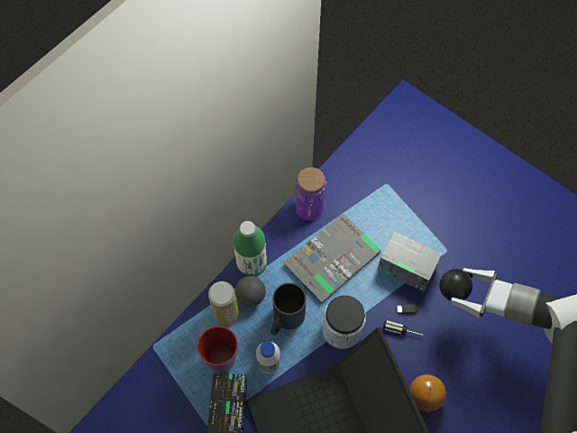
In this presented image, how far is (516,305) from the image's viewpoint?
1.49 metres

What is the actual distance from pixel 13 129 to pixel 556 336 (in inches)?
40.83

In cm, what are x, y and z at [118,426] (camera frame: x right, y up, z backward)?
(-34.8, -42.9, -158.7)

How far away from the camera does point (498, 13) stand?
3.16m

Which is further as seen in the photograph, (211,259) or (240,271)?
(211,259)

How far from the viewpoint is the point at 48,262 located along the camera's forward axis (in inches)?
65.81

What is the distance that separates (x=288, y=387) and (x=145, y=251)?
635mm

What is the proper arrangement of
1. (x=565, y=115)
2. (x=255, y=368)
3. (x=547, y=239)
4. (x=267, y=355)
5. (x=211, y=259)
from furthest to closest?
(x=565, y=115) > (x=211, y=259) > (x=547, y=239) > (x=255, y=368) > (x=267, y=355)

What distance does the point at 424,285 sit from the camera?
5.501 feet

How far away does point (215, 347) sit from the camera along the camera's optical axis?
1645 millimetres

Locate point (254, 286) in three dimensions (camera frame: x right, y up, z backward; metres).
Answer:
(-0.072, -0.148, -1.645)

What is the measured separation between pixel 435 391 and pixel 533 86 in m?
1.81

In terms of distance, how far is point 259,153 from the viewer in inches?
89.30

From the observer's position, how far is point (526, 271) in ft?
5.67

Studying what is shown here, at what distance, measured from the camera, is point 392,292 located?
67.28 inches

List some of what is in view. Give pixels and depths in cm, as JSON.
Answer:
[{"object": "box", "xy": [408, 261], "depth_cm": 166.1}, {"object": "bottle", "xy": [268, 357], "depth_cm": 154.8}]

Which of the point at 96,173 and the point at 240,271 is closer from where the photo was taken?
the point at 96,173

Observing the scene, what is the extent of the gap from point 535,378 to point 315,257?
1.740 ft
